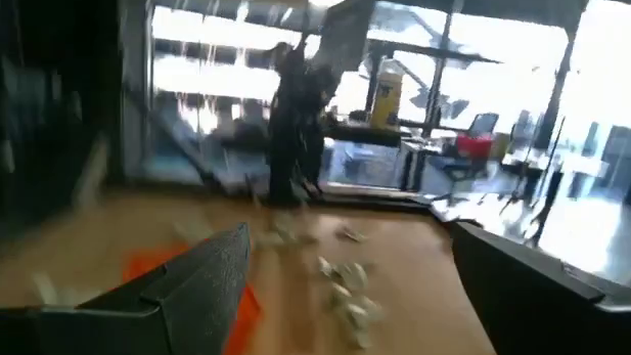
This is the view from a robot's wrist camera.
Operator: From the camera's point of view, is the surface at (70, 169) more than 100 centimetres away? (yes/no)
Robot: No
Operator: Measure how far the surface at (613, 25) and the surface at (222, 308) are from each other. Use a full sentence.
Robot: The surface at (222, 308) lies at a distance from the surface at (613, 25) of about 311.6 centimetres.
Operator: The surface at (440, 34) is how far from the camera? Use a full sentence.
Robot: The camera sees the surface at (440, 34) at a depth of 239.3 centimetres.
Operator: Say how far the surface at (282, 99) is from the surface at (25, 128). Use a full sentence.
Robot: From the surface at (282, 99) to the surface at (25, 128) it is 53.2 centimetres.
